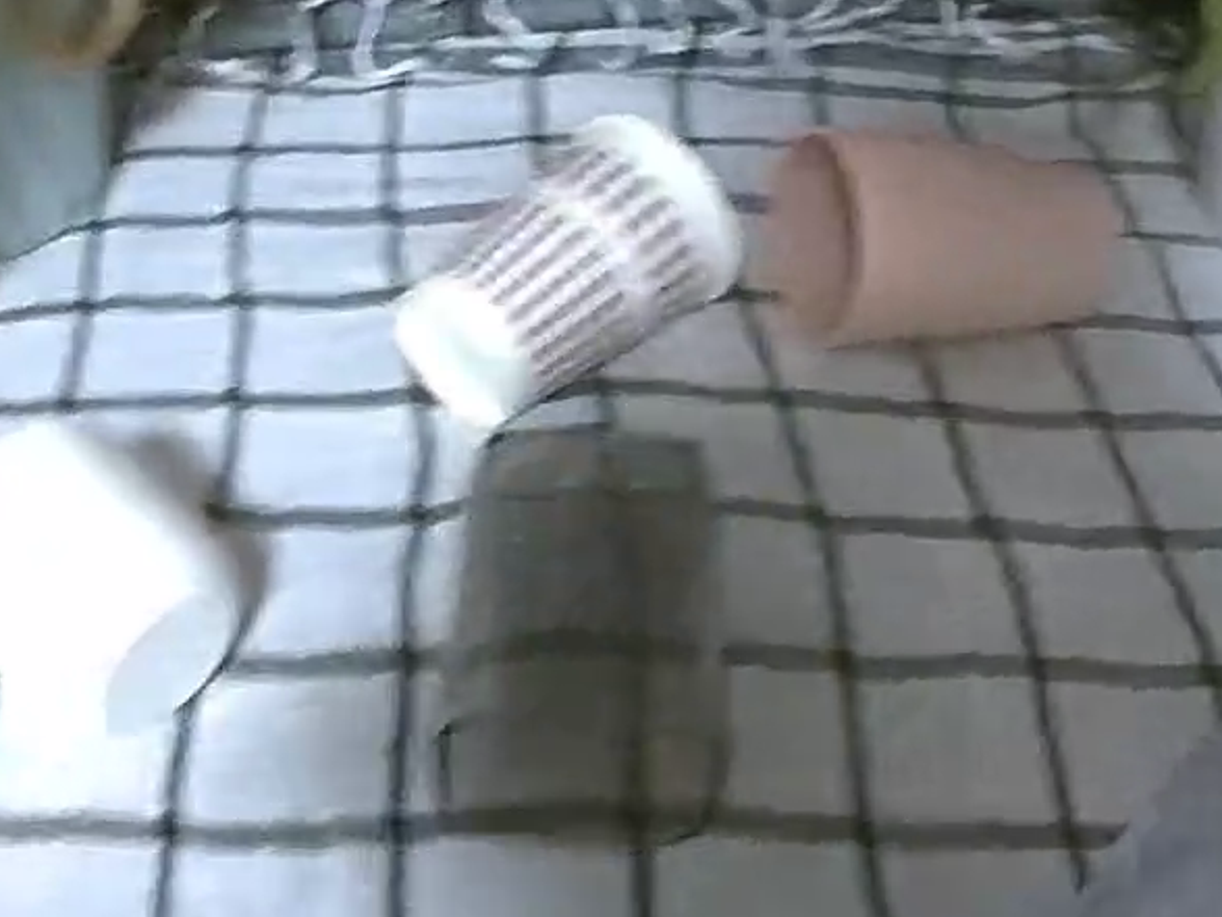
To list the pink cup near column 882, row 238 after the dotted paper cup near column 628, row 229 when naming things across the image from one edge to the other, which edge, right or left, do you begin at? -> left
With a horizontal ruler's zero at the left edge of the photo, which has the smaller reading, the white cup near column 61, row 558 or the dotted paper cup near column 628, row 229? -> the white cup
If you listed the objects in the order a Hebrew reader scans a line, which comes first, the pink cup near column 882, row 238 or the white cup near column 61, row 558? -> the pink cup
